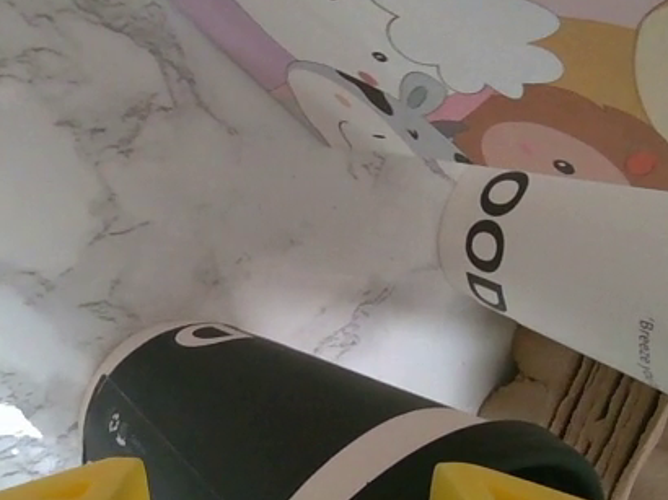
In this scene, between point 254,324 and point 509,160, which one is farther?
point 254,324

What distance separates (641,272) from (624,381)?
0.074 m

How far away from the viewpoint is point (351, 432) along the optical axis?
0.380ft

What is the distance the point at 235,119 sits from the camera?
187 millimetres

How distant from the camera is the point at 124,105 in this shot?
164mm

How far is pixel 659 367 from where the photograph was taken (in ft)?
0.647

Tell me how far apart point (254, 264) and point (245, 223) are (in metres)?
0.014

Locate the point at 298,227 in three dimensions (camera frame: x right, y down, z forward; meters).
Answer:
(-0.012, -0.007, 0.212)

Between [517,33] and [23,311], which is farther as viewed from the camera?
[23,311]

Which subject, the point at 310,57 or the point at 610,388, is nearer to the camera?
the point at 310,57

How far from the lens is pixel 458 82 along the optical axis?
13.8 cm

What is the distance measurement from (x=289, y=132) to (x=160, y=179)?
0.150 ft

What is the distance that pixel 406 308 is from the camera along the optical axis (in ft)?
0.845

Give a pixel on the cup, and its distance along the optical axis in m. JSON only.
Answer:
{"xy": [303, 447], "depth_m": 0.115}

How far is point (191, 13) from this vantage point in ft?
0.563

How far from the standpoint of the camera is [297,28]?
152mm

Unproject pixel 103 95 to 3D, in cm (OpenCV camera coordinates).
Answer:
(-5.9, -3.9, 16.0)

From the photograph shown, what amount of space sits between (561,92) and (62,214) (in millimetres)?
119
